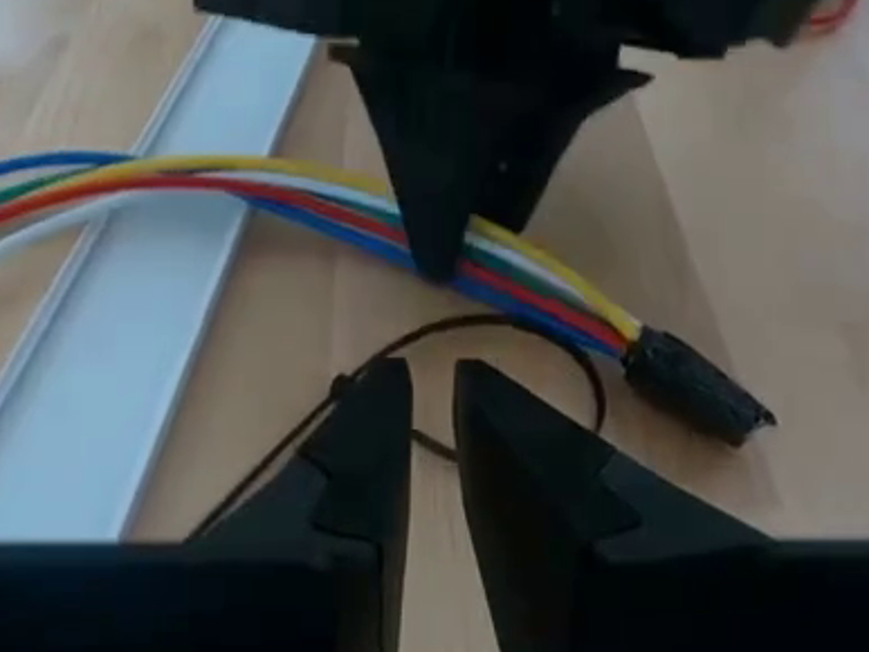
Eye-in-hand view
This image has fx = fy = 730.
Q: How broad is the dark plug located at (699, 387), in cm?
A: 1.8 centimetres
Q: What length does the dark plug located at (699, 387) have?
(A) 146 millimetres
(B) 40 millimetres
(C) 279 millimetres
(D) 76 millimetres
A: B
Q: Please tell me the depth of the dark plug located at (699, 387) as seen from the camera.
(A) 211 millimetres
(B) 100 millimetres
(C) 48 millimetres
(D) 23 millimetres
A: A
